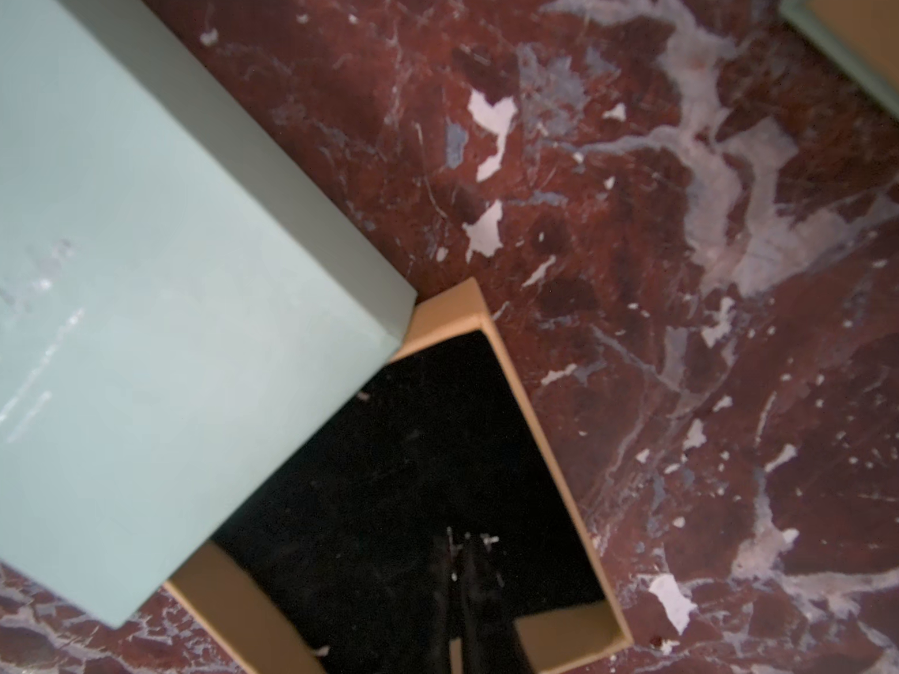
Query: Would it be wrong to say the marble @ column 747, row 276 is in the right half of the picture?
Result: No.
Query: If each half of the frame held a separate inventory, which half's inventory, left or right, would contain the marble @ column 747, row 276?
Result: Right.
